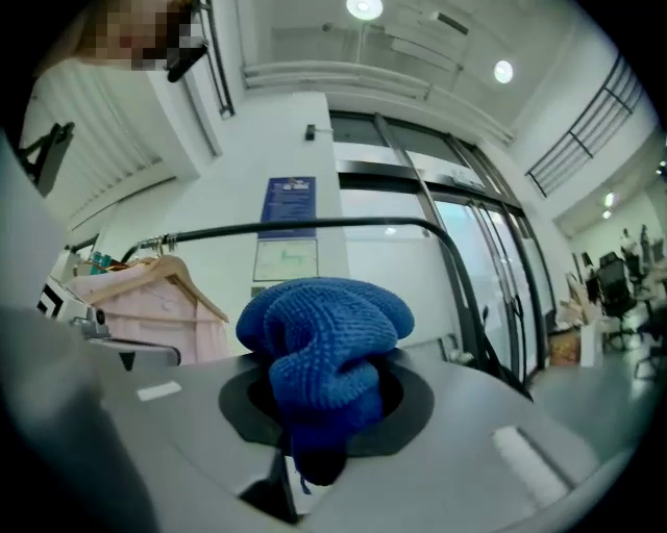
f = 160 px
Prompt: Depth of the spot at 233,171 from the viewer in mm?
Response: roughly 922 mm

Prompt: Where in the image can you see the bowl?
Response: This photo doesn't show any bowl.

